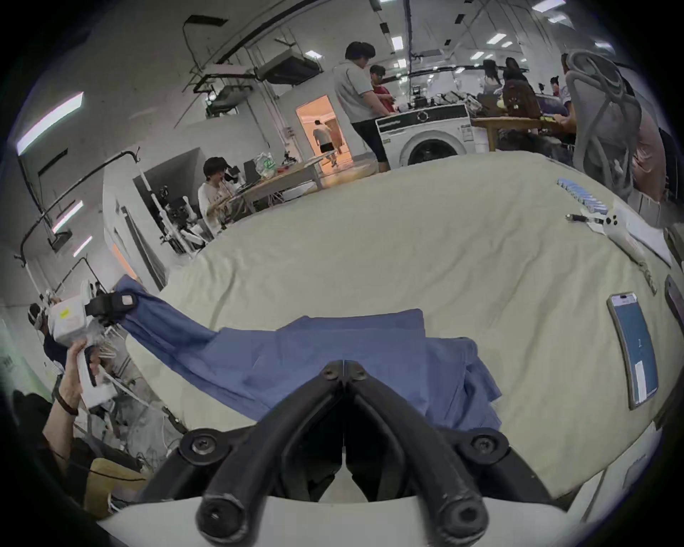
I'd like the distance from the camera to point 269,133. Give it in mm. Leave out the unit. 4806
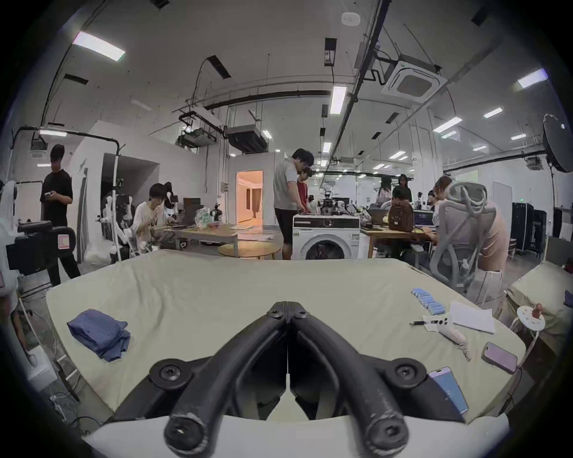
I'd like the distance from the camera to point 346,263. Give it in mm. Leave out the unit. 1069
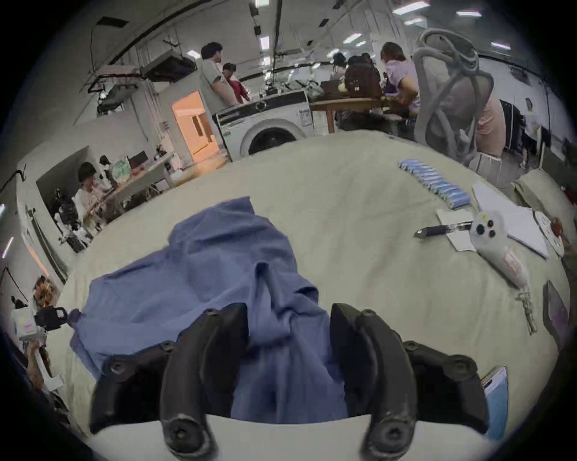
I'd like the distance from the camera to point 282,215. Give it in mm. Leave out the unit. 304
